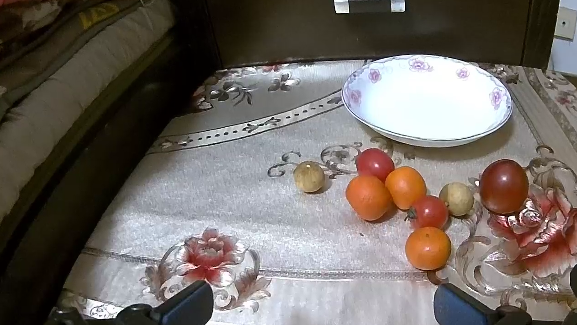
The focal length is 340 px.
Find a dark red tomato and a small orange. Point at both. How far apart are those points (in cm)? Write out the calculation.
Dark red tomato: pixel (429, 211), depth ≈ 23.6 cm
Small orange: pixel (429, 244), depth ≈ 21.6 cm
Difference in the image plane ≈ 2.2 cm
Depth difference = 23.6 − 21.6 = 2.0 cm
Straight-line distance = √(difference in the image plane² + depth difference²) = √(2.2² + 2.0²) = 3.0 cm
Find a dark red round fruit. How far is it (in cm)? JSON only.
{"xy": [505, 184], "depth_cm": 23.1}
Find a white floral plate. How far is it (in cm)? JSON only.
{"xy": [416, 100], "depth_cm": 36.8}
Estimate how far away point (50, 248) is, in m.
0.227
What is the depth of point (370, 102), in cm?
36.4
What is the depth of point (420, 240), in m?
0.220
